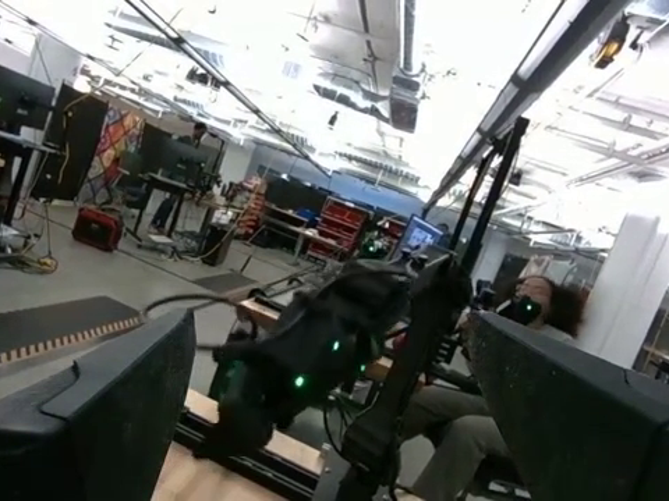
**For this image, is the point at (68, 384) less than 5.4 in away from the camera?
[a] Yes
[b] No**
[a]

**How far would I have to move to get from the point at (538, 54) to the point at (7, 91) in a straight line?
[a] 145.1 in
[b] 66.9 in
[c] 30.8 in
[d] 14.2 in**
[a]

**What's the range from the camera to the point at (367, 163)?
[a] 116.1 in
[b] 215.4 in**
[b]

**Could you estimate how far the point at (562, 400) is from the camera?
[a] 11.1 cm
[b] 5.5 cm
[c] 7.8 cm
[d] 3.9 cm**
[c]

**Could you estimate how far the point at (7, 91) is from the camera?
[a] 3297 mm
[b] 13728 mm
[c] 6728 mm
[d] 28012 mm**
[a]

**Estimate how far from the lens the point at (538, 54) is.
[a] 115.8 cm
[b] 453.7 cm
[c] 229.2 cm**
[c]

